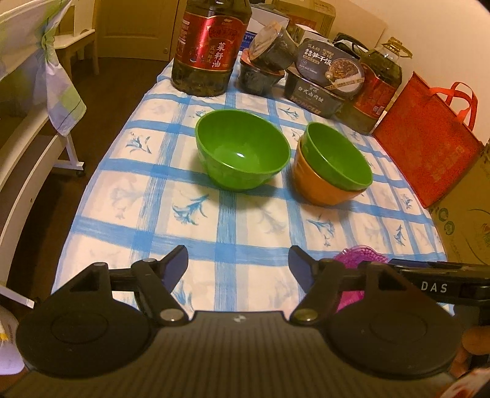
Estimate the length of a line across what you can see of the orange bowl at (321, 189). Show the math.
Physical span ≈ 11.0 cm
Edges: (292, 164), (344, 202)
Apparent span = √((344 − 292)² + (202 − 164)²) = 64 px
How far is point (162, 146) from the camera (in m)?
0.380
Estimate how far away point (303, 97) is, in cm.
60.6
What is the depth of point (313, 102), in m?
0.601
